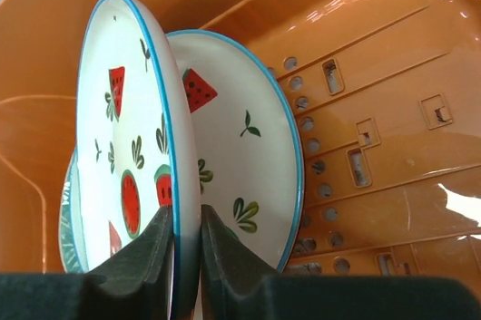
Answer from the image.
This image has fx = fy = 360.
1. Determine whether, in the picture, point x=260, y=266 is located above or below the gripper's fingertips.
below
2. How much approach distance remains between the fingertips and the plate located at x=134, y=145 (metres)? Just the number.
0.060
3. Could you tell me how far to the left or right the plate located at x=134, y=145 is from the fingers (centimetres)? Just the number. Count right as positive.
-3.1
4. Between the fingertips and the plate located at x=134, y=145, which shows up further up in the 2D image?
the plate located at x=134, y=145
